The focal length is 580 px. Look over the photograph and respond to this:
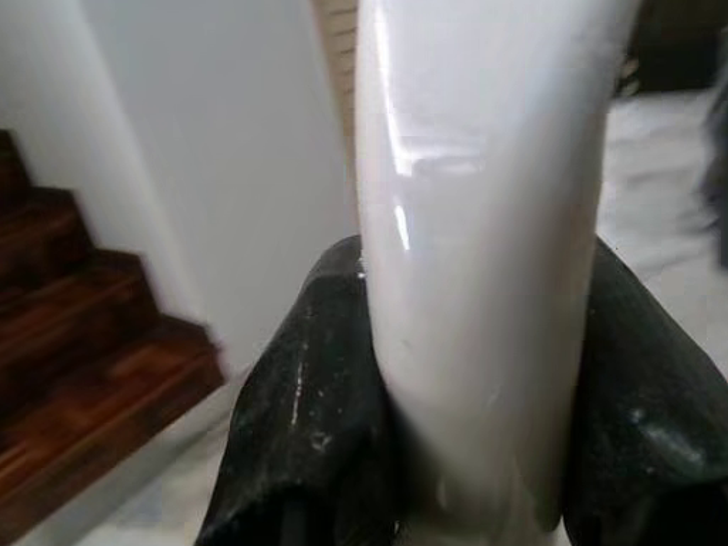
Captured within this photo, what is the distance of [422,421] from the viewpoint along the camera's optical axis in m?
0.057

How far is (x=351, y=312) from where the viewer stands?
0.208 feet

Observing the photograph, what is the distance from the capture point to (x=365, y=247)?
2.24 inches

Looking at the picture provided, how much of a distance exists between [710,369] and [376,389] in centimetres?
3.5

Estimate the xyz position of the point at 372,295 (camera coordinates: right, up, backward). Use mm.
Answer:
(1, -2, -57)

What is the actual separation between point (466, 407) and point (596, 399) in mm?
14

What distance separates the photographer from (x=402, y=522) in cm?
6.4

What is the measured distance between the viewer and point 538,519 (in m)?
0.062

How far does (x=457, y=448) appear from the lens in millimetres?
57

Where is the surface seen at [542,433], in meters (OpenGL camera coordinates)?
(0.018, -0.016, -0.057)

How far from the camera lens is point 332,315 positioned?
0.208ft

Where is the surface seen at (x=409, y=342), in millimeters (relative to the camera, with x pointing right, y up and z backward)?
(4, -7, -55)

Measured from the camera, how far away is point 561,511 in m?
0.063

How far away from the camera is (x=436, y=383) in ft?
0.180
